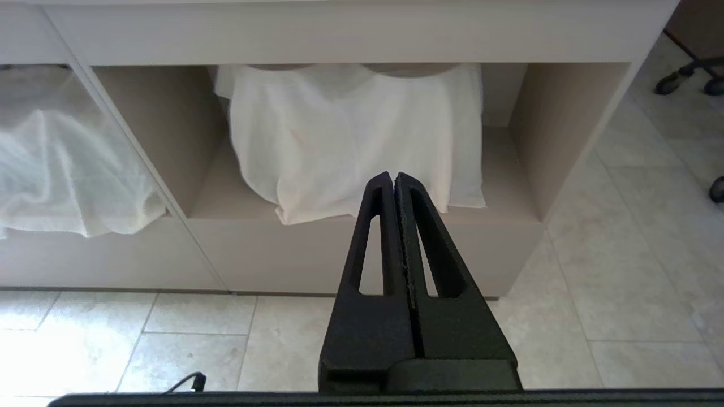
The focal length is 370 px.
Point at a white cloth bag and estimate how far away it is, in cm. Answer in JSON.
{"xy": [335, 123], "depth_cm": 73.8}
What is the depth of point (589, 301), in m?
1.133
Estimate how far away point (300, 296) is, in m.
1.165
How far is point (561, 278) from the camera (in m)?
1.177
